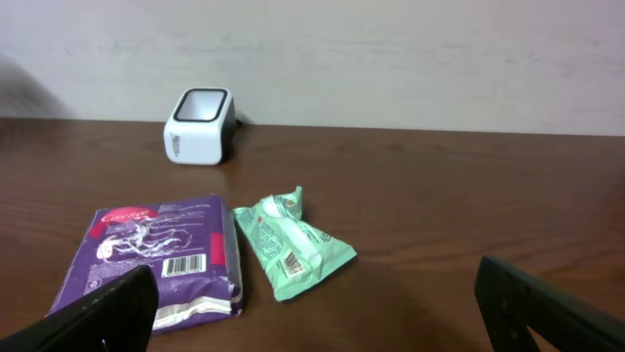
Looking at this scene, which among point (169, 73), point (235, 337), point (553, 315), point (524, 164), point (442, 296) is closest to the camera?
point (553, 315)

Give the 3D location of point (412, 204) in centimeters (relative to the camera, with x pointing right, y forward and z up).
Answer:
(12.9, 39.8, -3.8)

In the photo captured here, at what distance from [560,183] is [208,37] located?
1.939 feet

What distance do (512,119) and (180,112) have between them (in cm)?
57.2

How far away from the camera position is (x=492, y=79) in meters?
0.536

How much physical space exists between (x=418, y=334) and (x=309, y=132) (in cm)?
40.6

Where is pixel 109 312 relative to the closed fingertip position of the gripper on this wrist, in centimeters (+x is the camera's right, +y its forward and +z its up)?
(-4.7, -2.1, 0.3)

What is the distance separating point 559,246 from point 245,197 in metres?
0.362

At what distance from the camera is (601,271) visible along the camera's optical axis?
0.305 m

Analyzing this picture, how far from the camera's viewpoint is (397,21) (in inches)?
19.83

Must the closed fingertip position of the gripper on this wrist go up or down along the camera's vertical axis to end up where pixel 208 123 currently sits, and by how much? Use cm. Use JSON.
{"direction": "up", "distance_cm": 10.9}

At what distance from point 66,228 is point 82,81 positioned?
0.381m

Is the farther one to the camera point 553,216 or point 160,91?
point 160,91

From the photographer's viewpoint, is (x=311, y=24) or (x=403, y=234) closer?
(x=403, y=234)

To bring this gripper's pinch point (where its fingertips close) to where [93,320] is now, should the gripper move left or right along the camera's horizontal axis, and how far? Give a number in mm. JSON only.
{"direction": "left", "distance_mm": 47}

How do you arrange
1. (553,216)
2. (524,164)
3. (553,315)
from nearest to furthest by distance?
(553,315) → (553,216) → (524,164)

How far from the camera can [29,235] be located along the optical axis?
355mm

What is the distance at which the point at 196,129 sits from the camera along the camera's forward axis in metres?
0.458

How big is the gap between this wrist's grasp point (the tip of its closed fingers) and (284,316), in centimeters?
19.3

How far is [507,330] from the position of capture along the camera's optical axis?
0.083 meters

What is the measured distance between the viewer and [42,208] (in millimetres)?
396

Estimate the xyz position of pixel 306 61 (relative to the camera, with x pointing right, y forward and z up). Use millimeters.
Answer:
(-6, 551, 197)

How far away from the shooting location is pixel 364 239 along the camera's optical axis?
0.347 meters

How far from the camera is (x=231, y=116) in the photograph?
531mm

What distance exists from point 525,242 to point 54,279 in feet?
1.580

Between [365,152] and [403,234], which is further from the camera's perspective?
[365,152]

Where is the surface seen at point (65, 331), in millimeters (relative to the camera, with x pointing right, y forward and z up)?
(-47, 61, -30)
